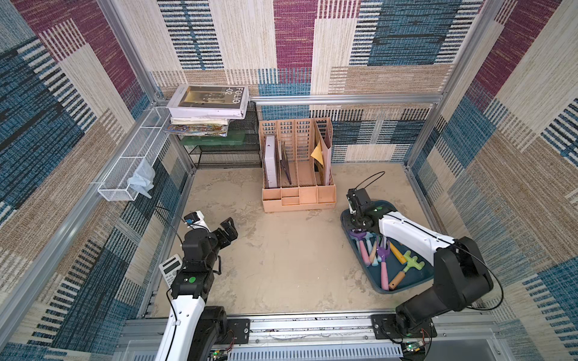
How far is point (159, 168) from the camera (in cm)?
99.2
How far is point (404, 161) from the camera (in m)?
1.274
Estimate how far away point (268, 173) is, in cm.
104.3
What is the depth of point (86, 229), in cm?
63.4
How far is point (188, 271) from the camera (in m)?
0.586
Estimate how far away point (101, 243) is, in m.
0.681
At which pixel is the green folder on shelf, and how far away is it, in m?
(233, 138), 1.032 m
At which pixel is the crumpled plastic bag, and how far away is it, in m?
(142, 181), 0.673 m
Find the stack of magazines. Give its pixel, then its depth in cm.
(194, 127), 83.8 cm
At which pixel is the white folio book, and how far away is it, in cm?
(188, 101), 84.9 cm
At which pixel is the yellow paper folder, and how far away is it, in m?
(317, 155), 0.912 m
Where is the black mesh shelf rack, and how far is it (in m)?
(247, 155), 1.228 m
